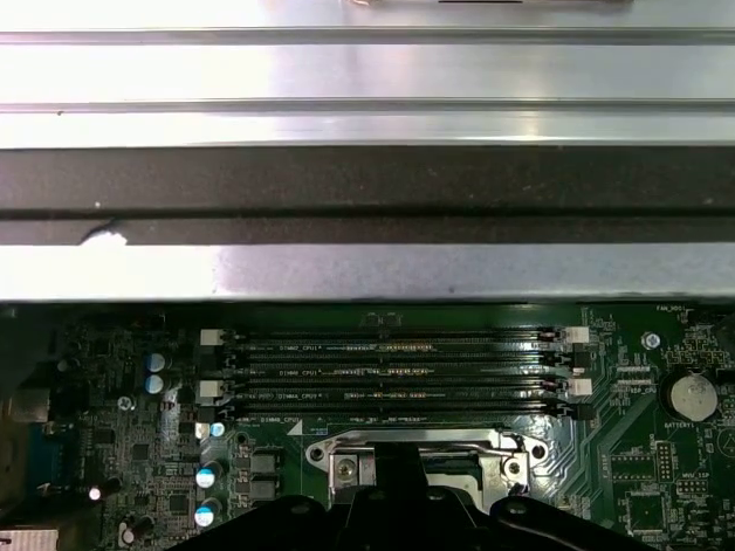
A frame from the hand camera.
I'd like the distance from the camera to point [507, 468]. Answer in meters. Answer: 0.19
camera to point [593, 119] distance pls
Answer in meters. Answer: 0.24
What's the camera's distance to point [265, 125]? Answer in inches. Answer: 9
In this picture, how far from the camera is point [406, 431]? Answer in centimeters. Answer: 20
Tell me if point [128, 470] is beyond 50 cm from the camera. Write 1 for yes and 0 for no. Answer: 0
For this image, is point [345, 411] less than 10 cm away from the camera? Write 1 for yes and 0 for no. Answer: 0
